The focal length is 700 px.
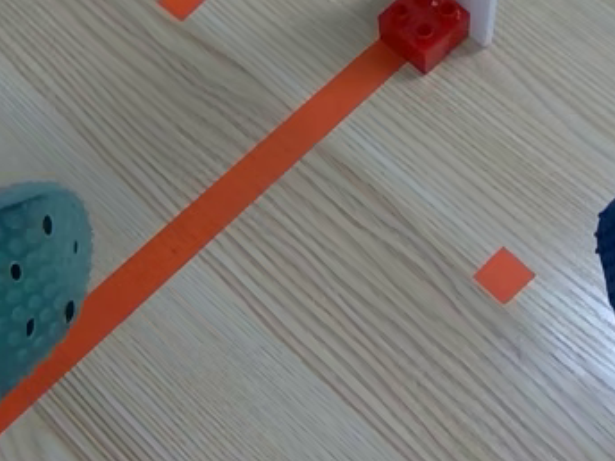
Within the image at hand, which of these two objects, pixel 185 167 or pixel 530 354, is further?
pixel 185 167

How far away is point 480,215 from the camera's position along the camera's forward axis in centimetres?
31.1

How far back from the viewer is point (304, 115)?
340 millimetres

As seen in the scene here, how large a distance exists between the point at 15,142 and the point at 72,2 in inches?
3.28

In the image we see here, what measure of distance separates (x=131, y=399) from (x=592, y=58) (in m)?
0.266

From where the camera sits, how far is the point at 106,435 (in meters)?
0.300

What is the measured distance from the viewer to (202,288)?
31.6 centimetres

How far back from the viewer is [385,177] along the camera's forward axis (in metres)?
0.323

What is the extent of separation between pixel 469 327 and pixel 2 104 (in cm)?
25.0

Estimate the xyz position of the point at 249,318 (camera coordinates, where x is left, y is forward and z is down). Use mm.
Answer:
(24, 309, 38)

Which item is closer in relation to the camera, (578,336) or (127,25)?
(578,336)

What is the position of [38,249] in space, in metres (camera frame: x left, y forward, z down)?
(0.039, 0.110, 0.003)

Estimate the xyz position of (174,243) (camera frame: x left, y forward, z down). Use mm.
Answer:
(58, 325, 6)

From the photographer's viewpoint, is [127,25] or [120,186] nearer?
[120,186]

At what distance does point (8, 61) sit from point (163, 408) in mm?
196

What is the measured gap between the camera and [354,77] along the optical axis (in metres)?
0.344

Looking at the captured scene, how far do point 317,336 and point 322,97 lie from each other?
11.7 centimetres

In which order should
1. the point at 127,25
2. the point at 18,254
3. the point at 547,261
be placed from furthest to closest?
the point at 127,25 → the point at 547,261 → the point at 18,254

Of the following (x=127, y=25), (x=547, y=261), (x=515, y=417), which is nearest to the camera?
(x=515, y=417)

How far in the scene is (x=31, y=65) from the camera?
369mm

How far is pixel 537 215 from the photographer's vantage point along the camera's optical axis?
0.308 metres

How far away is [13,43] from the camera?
0.376 m

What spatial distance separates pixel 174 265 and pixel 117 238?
0.099 feet
